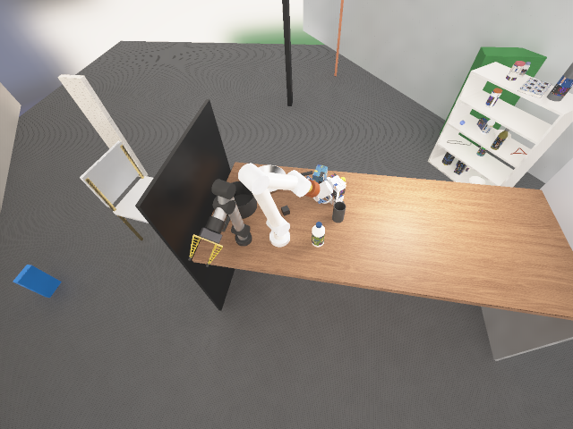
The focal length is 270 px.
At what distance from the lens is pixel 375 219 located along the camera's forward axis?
1.510 metres

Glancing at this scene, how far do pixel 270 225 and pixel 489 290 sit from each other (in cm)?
106.2

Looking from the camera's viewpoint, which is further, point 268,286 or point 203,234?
point 268,286

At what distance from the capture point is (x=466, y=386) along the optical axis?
1730 mm

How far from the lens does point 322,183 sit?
56.56 inches

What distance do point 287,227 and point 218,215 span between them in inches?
14.21

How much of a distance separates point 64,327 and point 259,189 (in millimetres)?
2186

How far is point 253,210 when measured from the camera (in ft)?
5.149

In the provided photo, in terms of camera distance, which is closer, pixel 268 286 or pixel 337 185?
pixel 337 185

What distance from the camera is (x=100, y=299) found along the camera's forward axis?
2214 mm

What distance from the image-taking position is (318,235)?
1.332 meters

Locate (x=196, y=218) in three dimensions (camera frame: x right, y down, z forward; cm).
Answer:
(-51.5, 2.3, 153.0)

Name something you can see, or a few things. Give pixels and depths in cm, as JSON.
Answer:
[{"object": "box", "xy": [337, 189], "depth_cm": 145.3}, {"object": "bottle", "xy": [318, 234], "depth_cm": 133.0}]

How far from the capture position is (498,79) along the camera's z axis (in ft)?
6.906

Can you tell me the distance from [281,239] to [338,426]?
1240 mm

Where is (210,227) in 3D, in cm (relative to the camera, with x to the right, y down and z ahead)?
(-31.9, 5.5, 112.8)

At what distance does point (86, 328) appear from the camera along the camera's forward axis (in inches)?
81.88

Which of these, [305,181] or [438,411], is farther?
[438,411]
